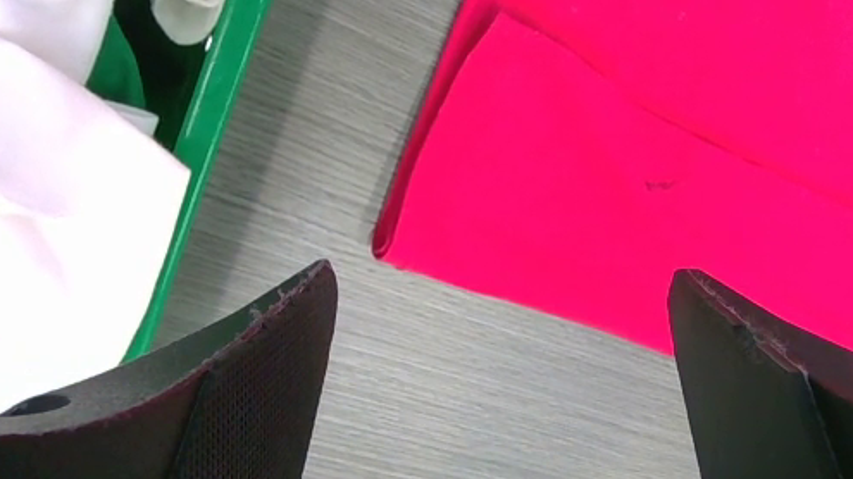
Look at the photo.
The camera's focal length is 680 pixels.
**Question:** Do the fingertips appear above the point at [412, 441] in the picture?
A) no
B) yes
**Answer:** B

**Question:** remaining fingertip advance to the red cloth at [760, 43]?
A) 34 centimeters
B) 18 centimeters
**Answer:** B

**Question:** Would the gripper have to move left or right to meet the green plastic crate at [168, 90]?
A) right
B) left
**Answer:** B

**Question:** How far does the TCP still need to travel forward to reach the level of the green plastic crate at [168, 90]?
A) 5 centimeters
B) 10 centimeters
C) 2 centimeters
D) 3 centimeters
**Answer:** B

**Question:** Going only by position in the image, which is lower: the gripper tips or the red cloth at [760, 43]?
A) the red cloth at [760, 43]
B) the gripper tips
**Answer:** B

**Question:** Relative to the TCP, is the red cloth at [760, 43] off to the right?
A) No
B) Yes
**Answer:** B

